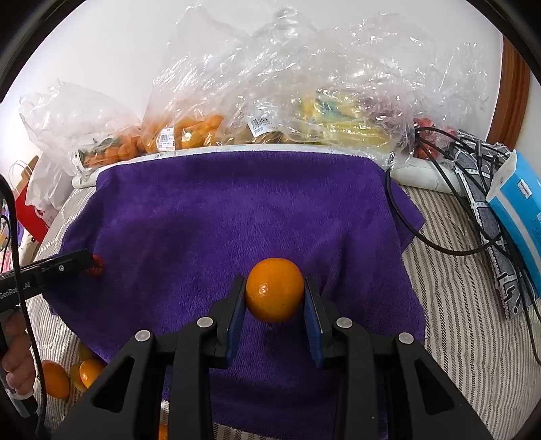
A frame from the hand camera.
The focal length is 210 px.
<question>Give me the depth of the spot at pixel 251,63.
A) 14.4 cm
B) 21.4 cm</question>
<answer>B) 21.4 cm</answer>
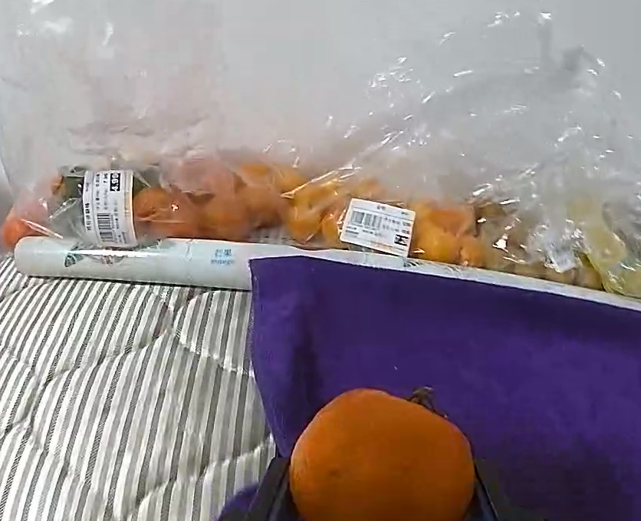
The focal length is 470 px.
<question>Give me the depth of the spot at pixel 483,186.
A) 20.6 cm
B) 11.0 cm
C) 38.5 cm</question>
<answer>C) 38.5 cm</answer>
